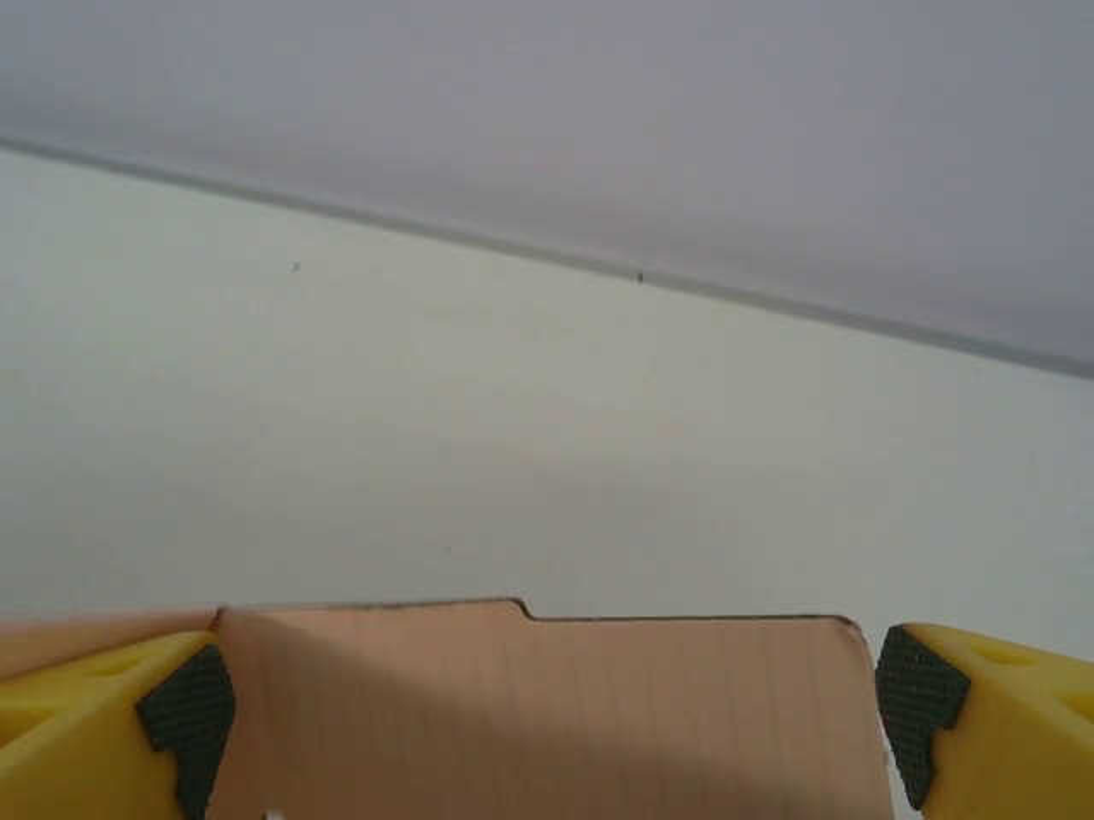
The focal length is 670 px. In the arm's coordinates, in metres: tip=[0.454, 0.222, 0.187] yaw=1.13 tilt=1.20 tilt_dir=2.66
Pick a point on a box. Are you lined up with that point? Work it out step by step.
Box: pixel (476, 709)
Going straight down, the gripper lands at: (557, 662)
Gap right in the image ≈ -0.011 m
Gap up in the image ≈ -0.005 m
Image right, in the arm's axes = (cos(yaw), sin(yaw)) = (cos(1.13), sin(1.13)) = (0.427, 0.904)
Image up, in the arm's axes = (-sin(yaw), cos(yaw)) = (-0.904, 0.427)
Move = gap right * image right + gap up * image up = -0.011 * (0.427, 0.904) + (-0.005) * (-0.904, 0.427) = (0.000, -0.012) m
New position = tip + move = (0.454, 0.222) + (0.000, -0.012) = (0.454, 0.210) m
Distance to move = sqrt(0.000^2 + (-0.012)^2) = 0.012 m
Lined up (within 0.02 m)? 0.012 < 0.02, so yes
